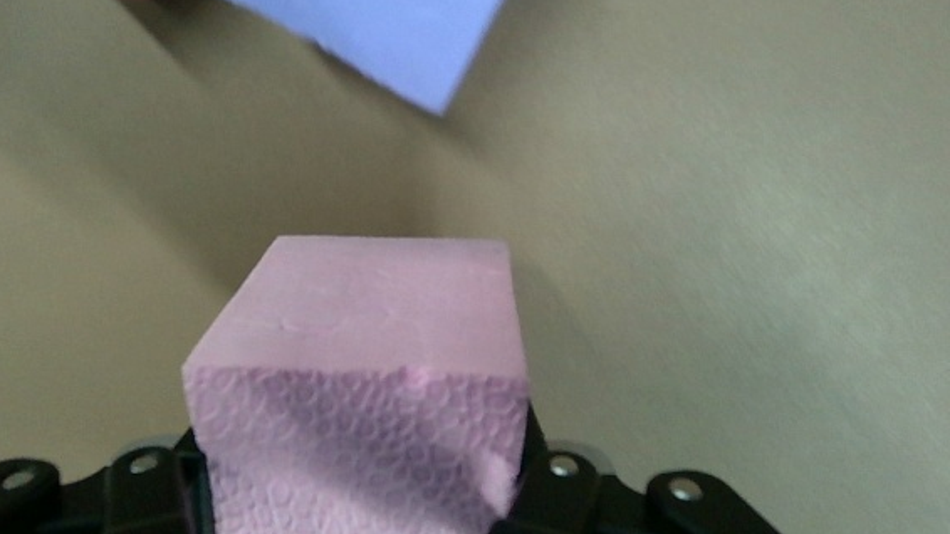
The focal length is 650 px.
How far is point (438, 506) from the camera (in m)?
0.117
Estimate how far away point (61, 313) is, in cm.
23.1
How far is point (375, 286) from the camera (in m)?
0.142
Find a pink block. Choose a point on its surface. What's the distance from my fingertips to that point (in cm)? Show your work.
Where the fingertips would meet: at (377, 424), depth: about 16.4 cm
Pink block: at (358, 382), depth: about 11.0 cm
Ahead = object depth - fingertip depth = 11.0 - 16.4 = -5.4 cm
Right of the fingertips: about 0.0 cm
Down from the fingertips: about -2.8 cm
Distance = sqrt(ahead^2 + right^2 + down^2) = sqrt((-5.4)^2 + 0.0^2 + (-2.8)^2) = 6.1 cm
